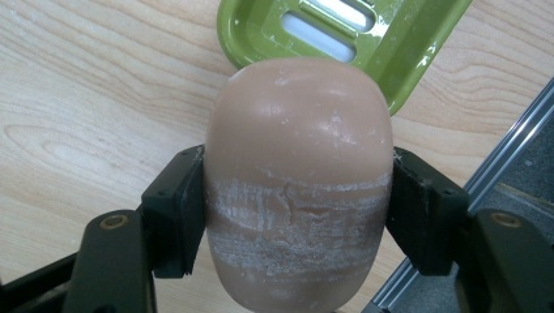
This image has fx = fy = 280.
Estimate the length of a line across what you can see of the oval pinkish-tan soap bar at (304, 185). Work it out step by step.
True span ≈ 5.1 cm
Edge pixels: (205, 185), (390, 185)
Span in the image = 390 - 205 = 185 px
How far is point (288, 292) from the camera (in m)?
0.080
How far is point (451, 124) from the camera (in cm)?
17.1
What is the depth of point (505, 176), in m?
0.916
